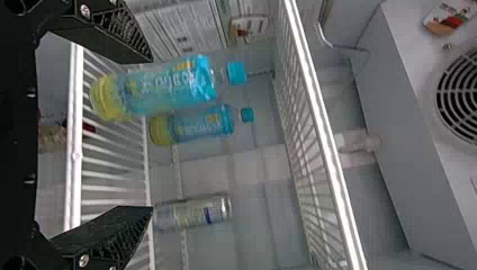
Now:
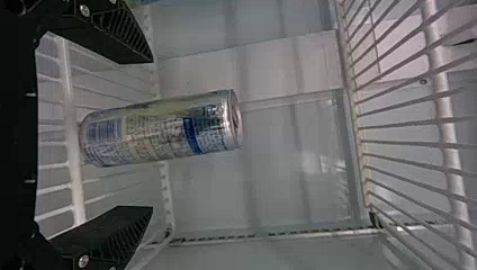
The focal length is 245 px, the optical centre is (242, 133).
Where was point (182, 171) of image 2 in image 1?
[194, 234]
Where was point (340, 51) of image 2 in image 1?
[288, 157]
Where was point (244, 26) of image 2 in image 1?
[232, 141]
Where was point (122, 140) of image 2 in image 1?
[173, 219]
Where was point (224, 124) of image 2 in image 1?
[222, 210]
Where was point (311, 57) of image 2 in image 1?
[271, 160]
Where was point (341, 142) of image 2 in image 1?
[294, 211]
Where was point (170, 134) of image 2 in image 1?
[197, 215]
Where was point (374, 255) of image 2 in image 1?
out of view
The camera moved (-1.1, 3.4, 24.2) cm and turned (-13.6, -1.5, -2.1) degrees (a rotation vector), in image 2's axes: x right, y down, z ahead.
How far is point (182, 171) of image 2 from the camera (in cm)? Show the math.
Same point in image 1: (194, 234)
Lens distortion: small
Corrected for the turn = (194, 234) rotated by (13.6, 1.5, 2.1) degrees = (201, 169)
Shift in x = 201 − 182 = 19 px
Pixels from centre = 201 − 242 = -41 px
Depth = (focal length × move right − pixels from centre × move ahead) ÷ shift = (245 × (-1.1) − (-41) × 24.2) ÷ 19 = (-269.5 − (-992.2)) ÷ 19 = 722.7 ÷ 19 = 38.0 cm
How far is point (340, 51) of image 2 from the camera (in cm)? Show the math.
Same point in image 1: (288, 157)
Lens distortion: small
Corrected for the turn = (288, 157) rotated by (13.6, 1.5, 2.1) degrees = (295, 100)
Shift in y = 100 − 51 = 49 px
Pixels from centre = 100 − 133 = -33 px
Depth = (focal length × move down − pixels from centre × move ahead) ÷ shift = (245 × 3.4 − (-33) × 24.2) ÷ 49 = (833 − (-798.6)) ÷ 49 = 1631.6 ÷ 49 = 33.3 cm
